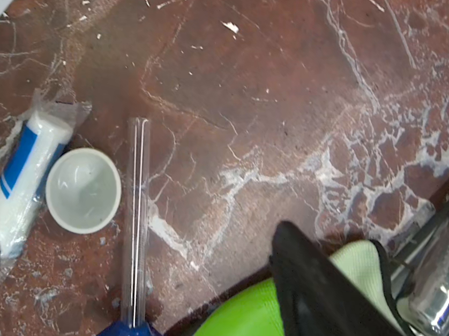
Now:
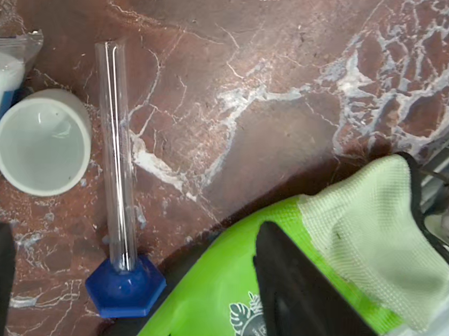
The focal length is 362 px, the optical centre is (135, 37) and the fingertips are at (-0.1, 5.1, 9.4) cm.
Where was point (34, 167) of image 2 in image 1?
[72, 208]
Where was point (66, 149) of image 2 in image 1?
[100, 195]
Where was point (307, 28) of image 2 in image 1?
[289, 124]
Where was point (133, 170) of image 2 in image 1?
[146, 234]
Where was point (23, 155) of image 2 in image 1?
[64, 198]
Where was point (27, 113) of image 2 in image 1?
[75, 162]
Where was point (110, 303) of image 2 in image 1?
out of view
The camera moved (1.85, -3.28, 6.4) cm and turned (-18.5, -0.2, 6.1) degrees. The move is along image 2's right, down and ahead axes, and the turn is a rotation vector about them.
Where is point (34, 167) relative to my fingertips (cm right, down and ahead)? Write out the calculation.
Match in image 1: (72, 208)
Lens distortion: small
Corrected for the turn = (72, 208) rotated by (18.5, 0.2, -6.1) degrees = (90, 85)
Parallax in y = 85 - 167 = -82 px
Pixels from centre = 85 - 37 = 48 px
Depth = (focal length * move down - pixels from centre * move ahead) / parallax = (362 * (-3.28) - 48 * 6.4) / (-82) = (-1187.36 - 307.2) / (-82) = -1494.56 / (-82) = 18.2 cm
Right of the camera: about -5.1 cm
Down from the camera: about 6.1 cm
Offset = (right, down, depth) - fingertips = (-5.1, 6.1, 18.2) - (-0.1, 5.1, 9.4) = (-5.0, 1.0, 8.8) cm
Between the fingers? no
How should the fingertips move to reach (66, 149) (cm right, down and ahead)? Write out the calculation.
Match in image 1: (100, 195)
Lens distortion: small
Corrected for the turn = (100, 195) rotated by (18.5, 0.2, -6.1) degrees = (114, 72)
Parallax in y = 72 - 149 = -77 px
Pixels from centre = 72 - 37 = 35 px
Depth = (focal length * move down - pixels from centre * move ahead) / parallax = (362 * (-3.28) - 35 * 6.4) / (-77) = (-1187.36 - 224) / (-77) = -1411.36 / (-77) = 18.3 cm
Right of the camera: about -3.5 cm
Down from the camera: about 5.3 cm
Offset = (right, down, depth) - fingertips = (-3.5, 5.3, 18.3) - (-0.1, 5.1, 9.4) = (-3.4, 0.2, 8.9) cm
Between the fingers? no
